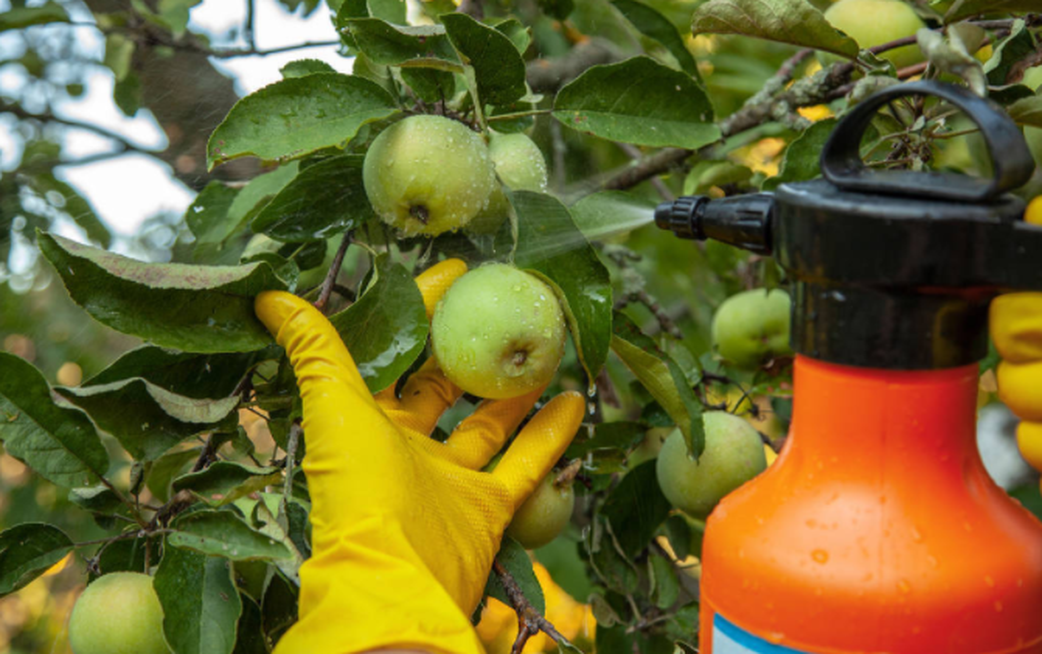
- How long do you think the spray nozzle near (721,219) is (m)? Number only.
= 0.045
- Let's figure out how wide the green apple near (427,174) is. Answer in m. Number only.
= 0.059
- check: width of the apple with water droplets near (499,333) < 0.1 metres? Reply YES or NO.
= YES
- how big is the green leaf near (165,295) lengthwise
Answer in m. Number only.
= 0.101
